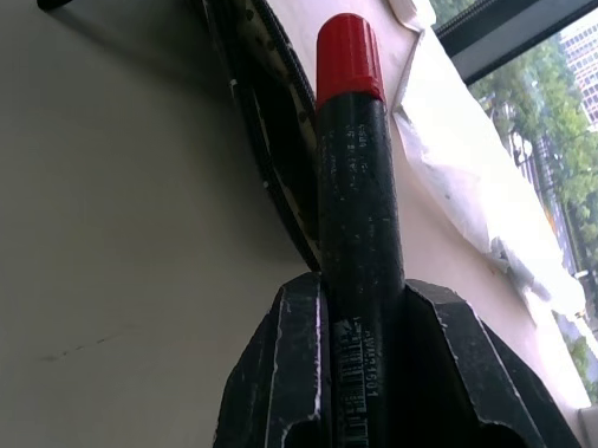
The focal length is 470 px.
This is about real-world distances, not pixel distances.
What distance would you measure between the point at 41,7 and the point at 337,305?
0.183 m

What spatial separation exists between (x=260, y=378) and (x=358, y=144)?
0.058 meters

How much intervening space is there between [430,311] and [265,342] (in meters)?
0.027

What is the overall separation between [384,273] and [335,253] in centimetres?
1.1

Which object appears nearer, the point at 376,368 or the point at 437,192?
the point at 376,368

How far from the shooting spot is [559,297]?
1.625ft

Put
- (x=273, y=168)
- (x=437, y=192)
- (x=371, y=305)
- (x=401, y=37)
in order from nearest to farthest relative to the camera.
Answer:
(x=371, y=305), (x=273, y=168), (x=437, y=192), (x=401, y=37)

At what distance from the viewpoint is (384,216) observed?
9.4 cm

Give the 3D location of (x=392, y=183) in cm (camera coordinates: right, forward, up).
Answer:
(2.1, 10.3, 0.9)

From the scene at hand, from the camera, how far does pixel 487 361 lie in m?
0.062

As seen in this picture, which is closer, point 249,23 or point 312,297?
point 312,297

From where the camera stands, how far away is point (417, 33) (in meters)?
0.608

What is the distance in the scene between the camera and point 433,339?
0.227 ft

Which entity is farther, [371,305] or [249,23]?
[249,23]

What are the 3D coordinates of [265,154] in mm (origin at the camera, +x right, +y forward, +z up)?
(-12, 177, 26)

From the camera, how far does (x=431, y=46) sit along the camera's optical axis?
583mm

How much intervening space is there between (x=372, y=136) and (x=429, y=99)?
38.6 cm

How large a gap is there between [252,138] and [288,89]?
0.023 meters

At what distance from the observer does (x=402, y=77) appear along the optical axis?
0.466 m

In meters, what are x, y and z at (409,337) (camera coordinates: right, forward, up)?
(0.019, 0.080, -0.020)

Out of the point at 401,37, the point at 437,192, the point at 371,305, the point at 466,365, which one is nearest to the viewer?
the point at 466,365

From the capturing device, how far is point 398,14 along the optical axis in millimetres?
569

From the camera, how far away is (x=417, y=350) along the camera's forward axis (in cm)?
7.5
